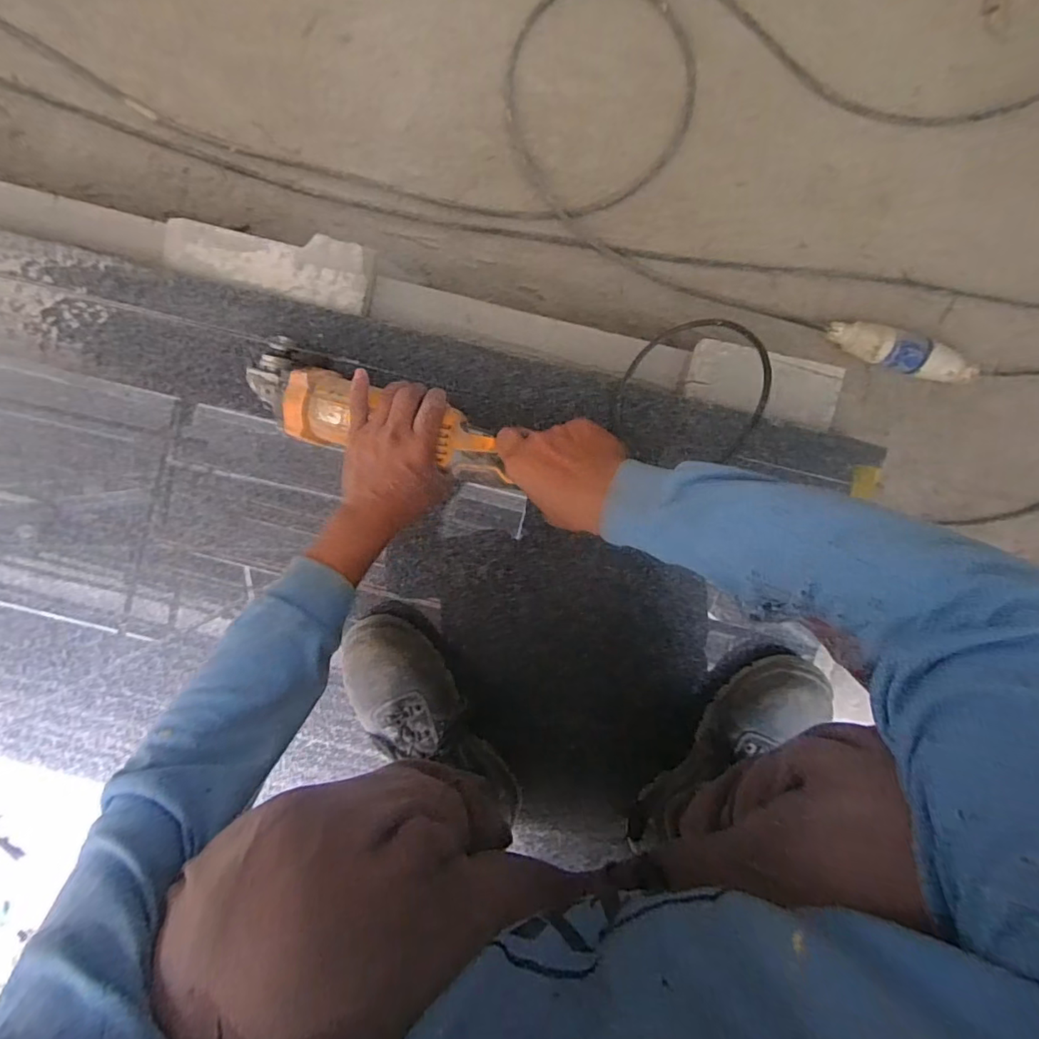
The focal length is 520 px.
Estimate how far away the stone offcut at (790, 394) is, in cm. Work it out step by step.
Endpoints: (687, 366), (839, 400)
True span ~ 17.3 cm
Span in the image = sqrt((839 - 687)**2 + (400 - 366)**2) = 156 px
Distance = focal length * true span / span in the image = 520 * 17.3 / 156 = 57.7 cm
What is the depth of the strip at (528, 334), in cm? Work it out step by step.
Endpoints: (371, 296), (685, 373)
True span ~ 37.9 cm
Span in the image = sqrt((685 - 371)**2 + (373 - 296)**2) = 323 px
Distance = focal length * true span / span in the image = 520 * 37.9 / 323 = 61.0 cm
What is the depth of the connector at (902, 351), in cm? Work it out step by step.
Endpoints: (826, 328), (979, 373)
True span ~ 21.4 cm
Span in the image = sqrt((979 - 826)**2 + (373 - 328)**2) = 159 px
Distance = focal length * true span / span in the image = 520 * 21.4 / 159 = 70.0 cm
